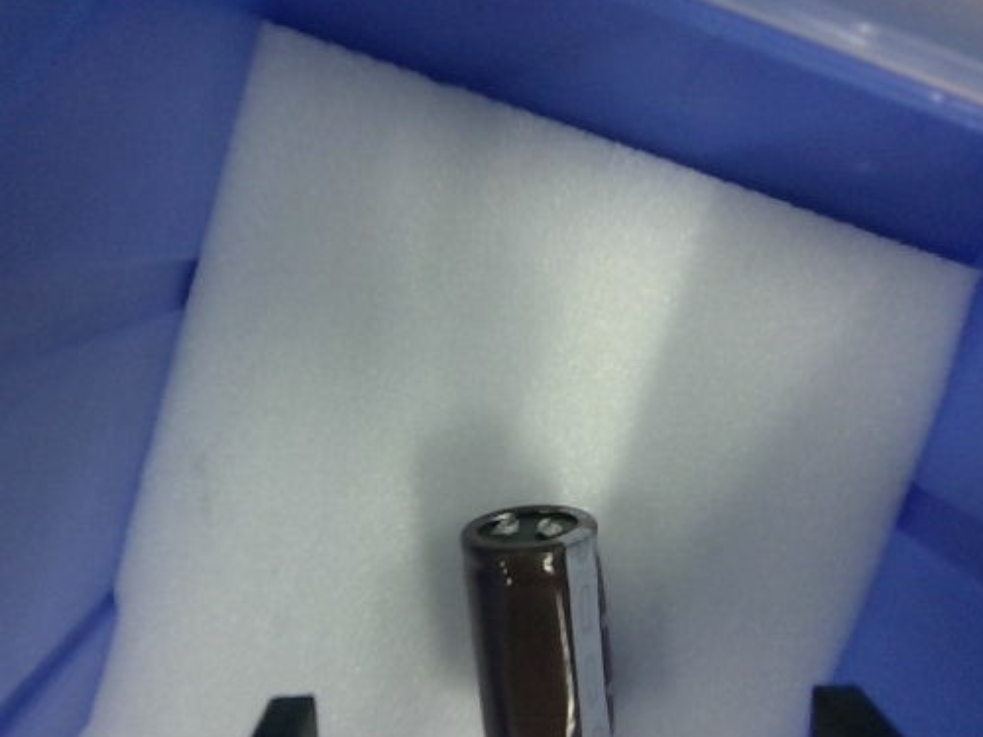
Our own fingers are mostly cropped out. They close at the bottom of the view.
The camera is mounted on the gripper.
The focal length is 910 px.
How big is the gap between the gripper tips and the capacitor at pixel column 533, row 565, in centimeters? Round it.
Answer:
5cm
